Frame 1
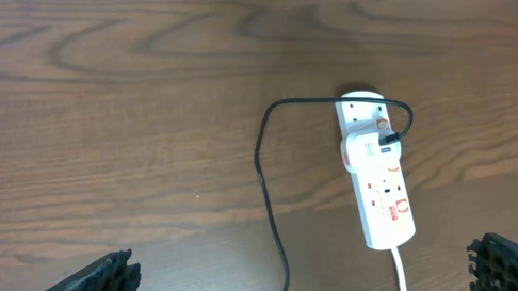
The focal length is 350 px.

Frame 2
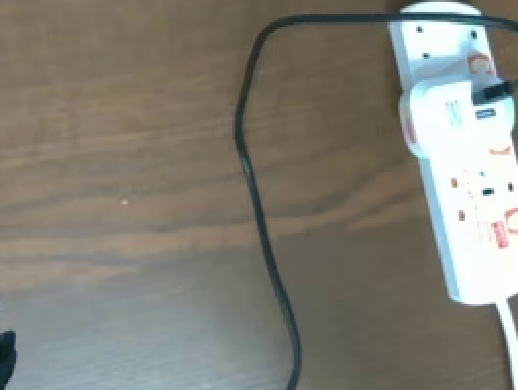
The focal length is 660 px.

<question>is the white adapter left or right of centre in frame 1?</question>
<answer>right</answer>
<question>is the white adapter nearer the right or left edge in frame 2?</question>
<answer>right</answer>
